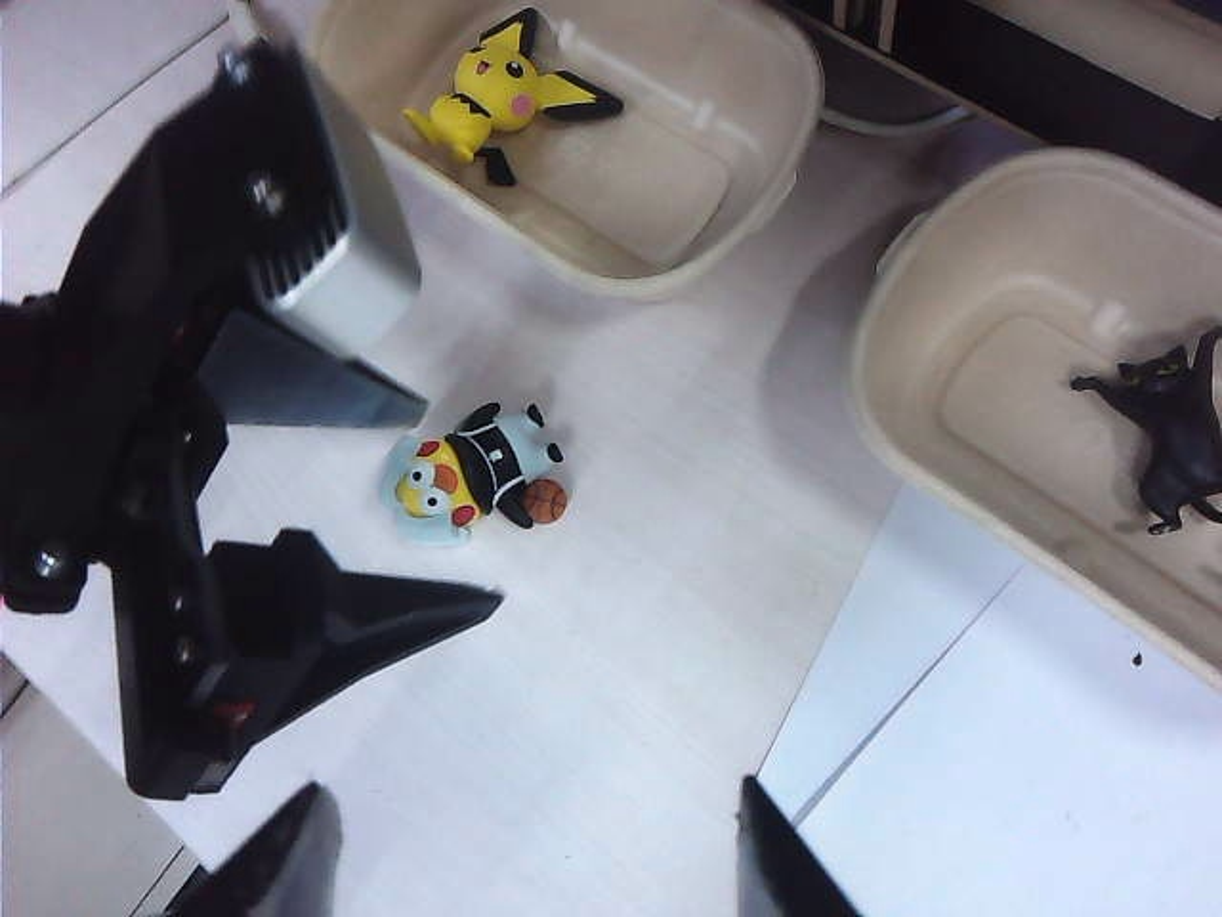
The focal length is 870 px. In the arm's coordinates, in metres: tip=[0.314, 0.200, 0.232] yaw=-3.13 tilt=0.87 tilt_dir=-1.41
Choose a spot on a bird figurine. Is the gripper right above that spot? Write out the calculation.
Bird figurine: pixel (482, 478)
Going straight down, the gripper lands at: (708, 757)
Gap right in the picture ≈ -0.072 m
Gap up in the picture ≈ 0.087 m
Picture right, in the arm's axes = (cos(yaw), sin(yaw)) = (cos(-3.13), sin(-3.13)) = (-1.000, -0.012)
Picture up, in the arm's axes = (-sin(yaw), cos(yaw)) = (0.012, -1.000)
Move = gap right × picture right + gap up × picture up = -0.072 × (-1.000, -0.012) + 0.087 × (0.012, -1.000) = (0.073, -0.086) m
New position = tip + move = (0.314, 0.200) + (0.073, -0.086) = (0.387, 0.114) m
Distance to move = √(0.073² + (-0.086)²) = 0.113 m
Lined up (within 0.02 m)? 0.113 ≥ 0.02, so no
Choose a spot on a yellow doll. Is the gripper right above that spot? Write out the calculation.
Yellow doll: pixel (501, 92)
Going straight down, the gripper lands at: (708, 757)
Gap right in the picture ≈ -0.076 m
Gap up in the picture ≈ 0.245 m
Picture right, in the arm's axes = (cos(yaw), sin(yaw)) = (cos(-3.13), sin(-3.13)) = (-1.000, -0.012)
Picture up, in the arm's axes = (-sin(yaw), cos(yaw)) = (0.012, -1.000)
Move = gap right × picture right + gap up × picture up = -0.076 × (-1.000, -0.012) + 0.245 × (0.012, -1.000) = (0.079, -0.244) m
New position = tip + move = (0.314, 0.200) + (0.079, -0.244) = (0.393, -0.044) m
Distance to move = √(0.079² + (-0.244)²) = 0.256 m
Lined up (within 0.02 m)? 0.256 ≥ 0.02, so no
